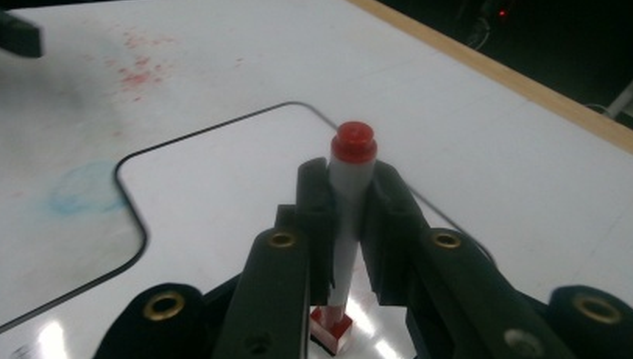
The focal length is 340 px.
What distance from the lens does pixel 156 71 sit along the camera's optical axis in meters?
0.311

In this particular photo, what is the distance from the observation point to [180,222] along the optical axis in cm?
19.7

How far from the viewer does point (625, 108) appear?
1.297 m

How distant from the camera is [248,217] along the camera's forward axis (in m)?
0.205

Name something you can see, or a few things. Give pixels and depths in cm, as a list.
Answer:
- red-capped marker (346, 217): 9.3 cm

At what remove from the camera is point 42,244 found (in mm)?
180

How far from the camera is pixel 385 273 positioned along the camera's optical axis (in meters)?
0.079

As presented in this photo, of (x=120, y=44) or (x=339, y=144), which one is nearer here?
(x=339, y=144)

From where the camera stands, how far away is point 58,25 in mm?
345

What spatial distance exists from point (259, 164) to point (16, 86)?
21.5cm

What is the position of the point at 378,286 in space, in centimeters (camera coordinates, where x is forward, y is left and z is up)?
(8.1, -1.5, -2.6)

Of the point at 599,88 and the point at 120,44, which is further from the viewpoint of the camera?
the point at 599,88

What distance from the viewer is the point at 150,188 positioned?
21.2 centimetres

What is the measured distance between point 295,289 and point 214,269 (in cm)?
13.3

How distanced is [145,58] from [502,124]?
1.135 feet

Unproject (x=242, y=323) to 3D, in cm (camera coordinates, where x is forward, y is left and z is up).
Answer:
(5.1, 1.1, -2.2)

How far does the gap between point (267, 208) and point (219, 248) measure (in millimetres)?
39
